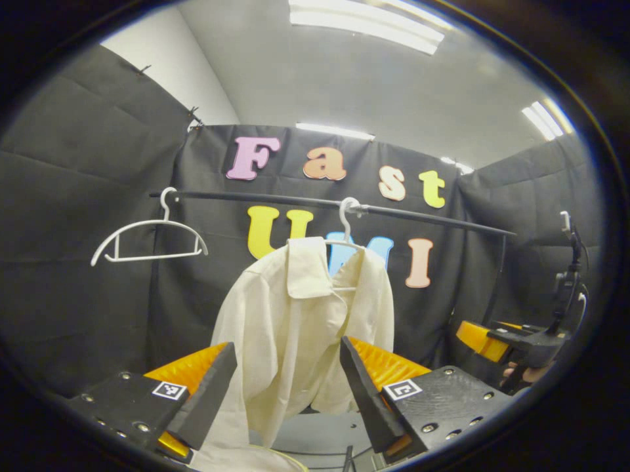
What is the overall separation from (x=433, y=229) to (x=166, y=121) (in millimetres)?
1763

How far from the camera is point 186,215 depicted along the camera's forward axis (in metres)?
0.985

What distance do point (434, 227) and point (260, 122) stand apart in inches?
99.81

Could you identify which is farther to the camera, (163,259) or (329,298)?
(163,259)

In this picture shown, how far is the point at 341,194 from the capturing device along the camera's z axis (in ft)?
3.698

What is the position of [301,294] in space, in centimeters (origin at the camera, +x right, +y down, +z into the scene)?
(-1.9, 10.2, 31.0)

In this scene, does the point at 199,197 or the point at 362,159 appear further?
the point at 362,159

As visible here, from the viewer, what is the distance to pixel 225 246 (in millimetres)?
1014

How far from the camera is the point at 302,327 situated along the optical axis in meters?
0.331

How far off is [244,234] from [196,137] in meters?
0.823

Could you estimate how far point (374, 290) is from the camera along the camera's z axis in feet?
1.447

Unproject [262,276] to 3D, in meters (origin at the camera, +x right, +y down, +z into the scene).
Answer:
(-0.076, 0.069, 0.298)

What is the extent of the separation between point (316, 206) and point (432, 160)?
1268mm

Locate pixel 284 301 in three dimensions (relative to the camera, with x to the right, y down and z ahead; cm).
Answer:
(-4.7, 11.9, 31.9)

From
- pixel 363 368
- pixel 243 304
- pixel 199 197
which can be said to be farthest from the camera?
pixel 199 197

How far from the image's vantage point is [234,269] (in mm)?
1009

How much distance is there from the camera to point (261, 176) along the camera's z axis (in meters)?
1.100

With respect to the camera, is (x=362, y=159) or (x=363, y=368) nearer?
(x=363, y=368)

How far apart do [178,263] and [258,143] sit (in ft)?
3.014

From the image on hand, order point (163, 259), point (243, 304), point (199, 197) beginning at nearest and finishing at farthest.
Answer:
1. point (243, 304)
2. point (199, 197)
3. point (163, 259)

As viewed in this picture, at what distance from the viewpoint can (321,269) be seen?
335 millimetres

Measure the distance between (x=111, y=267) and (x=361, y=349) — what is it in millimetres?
1056

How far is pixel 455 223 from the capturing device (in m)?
0.433
